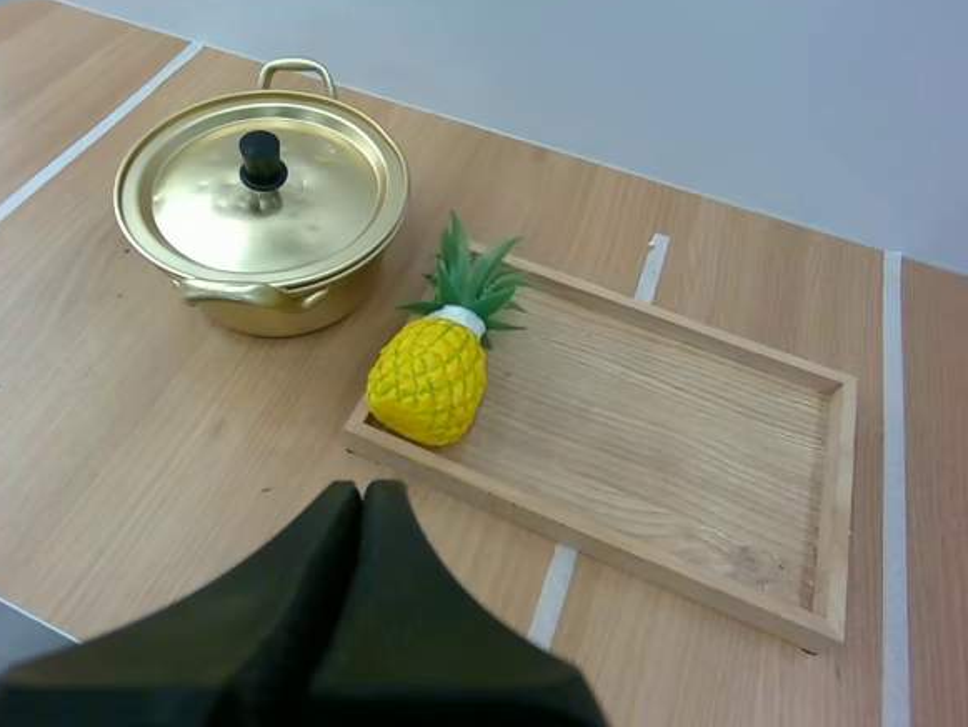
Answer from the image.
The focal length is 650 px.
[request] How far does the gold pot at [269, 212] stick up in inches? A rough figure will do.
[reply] 4 inches
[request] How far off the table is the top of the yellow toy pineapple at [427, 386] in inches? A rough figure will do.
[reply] 3 inches
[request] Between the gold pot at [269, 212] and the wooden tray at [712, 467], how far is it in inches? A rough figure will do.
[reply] 11 inches
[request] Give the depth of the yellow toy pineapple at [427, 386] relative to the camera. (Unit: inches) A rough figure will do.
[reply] 13 inches
